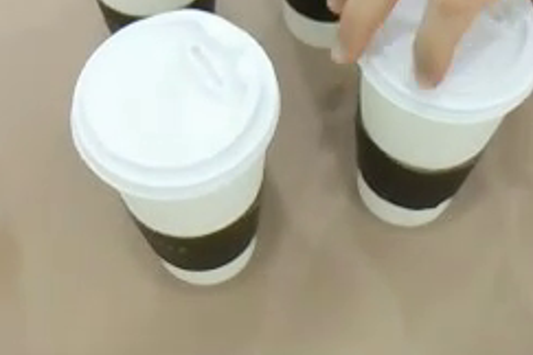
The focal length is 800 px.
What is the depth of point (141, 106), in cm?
31.9
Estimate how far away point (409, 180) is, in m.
0.416
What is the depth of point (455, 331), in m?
0.461
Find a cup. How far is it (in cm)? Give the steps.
Pixel: (174, 115)
Edge pixels: (70, 125), (265, 159)
Apparent span = √((265 - 70)² + (159 - 125)²) = 198 px
Actual span ≈ 8.4 cm
Depth = focal length × actual span / apparent span = 800 × 8.4 / 198 = 33.9 cm
